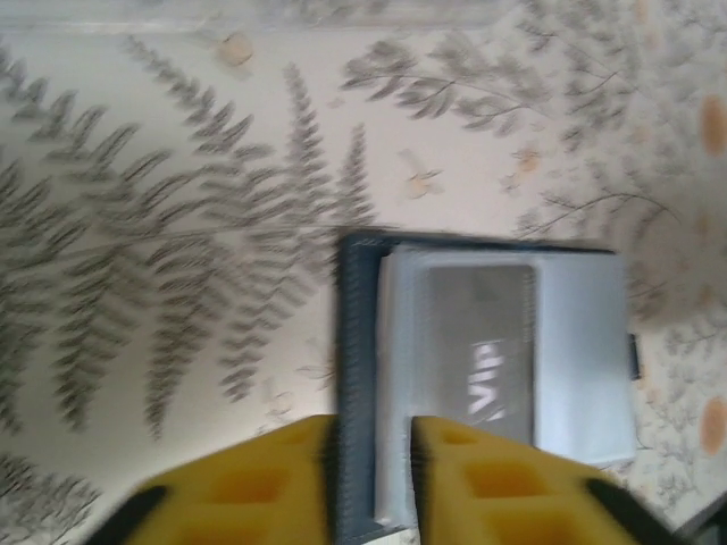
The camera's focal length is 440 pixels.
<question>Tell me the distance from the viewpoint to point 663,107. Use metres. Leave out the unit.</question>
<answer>0.257</answer>
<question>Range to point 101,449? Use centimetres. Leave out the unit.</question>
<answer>11.0</answer>
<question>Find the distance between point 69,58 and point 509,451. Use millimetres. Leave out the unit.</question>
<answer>128</answer>
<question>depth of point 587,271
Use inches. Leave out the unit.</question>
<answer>7.8</answer>
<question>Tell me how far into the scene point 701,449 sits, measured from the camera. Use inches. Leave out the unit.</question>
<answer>11.4</answer>
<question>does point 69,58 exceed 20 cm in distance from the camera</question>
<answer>No.</answer>
